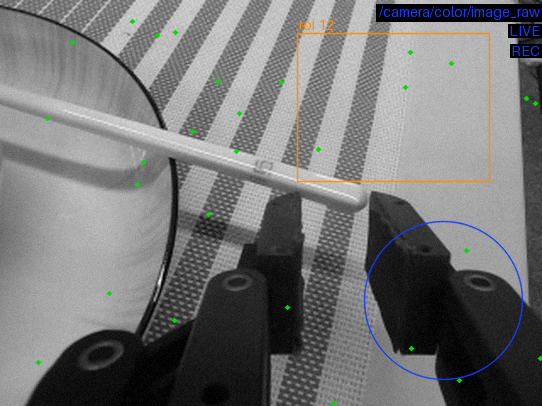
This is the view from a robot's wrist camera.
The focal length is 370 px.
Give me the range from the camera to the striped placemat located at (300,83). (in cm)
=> ~17.7 cm
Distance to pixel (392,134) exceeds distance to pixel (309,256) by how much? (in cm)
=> ~2.9 cm
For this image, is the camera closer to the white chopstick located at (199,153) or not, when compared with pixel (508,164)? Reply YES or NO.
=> YES
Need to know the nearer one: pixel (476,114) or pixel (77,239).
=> pixel (77,239)
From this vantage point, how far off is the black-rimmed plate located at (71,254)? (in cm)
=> ~12.4 cm
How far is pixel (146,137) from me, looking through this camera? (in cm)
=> ~11.3 cm
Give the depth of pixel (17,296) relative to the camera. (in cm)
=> ~11.8 cm
